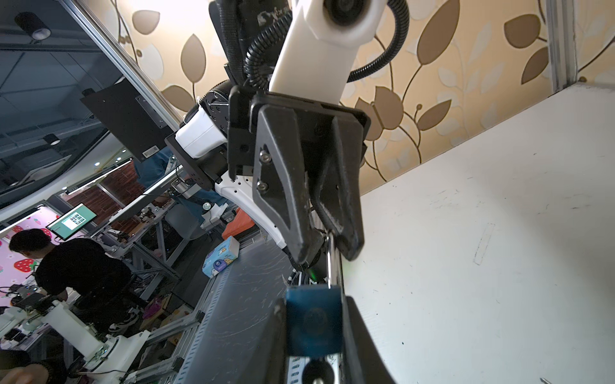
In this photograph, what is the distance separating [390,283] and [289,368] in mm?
252

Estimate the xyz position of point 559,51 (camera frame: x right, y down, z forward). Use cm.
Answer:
(64.1, -33.3, 56.4)

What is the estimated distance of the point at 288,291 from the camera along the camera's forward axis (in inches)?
3.63

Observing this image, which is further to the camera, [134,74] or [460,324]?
[134,74]

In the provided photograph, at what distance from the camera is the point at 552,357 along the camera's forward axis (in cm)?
25.6

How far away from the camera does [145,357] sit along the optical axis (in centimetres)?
73.3

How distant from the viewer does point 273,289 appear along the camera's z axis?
2.019 feet

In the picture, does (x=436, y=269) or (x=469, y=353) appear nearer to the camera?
(x=469, y=353)

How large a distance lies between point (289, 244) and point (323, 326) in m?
0.039

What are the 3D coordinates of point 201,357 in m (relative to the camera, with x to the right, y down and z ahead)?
(-0.305, 0.429, 0.577)

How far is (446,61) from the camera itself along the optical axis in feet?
1.974

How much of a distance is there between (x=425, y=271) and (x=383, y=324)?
0.122 metres

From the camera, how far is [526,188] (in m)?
0.425

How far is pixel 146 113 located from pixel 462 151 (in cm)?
103.5

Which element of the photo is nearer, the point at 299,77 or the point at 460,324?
the point at 299,77

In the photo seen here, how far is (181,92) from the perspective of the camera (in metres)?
0.658

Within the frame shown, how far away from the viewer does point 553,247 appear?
13.11 inches
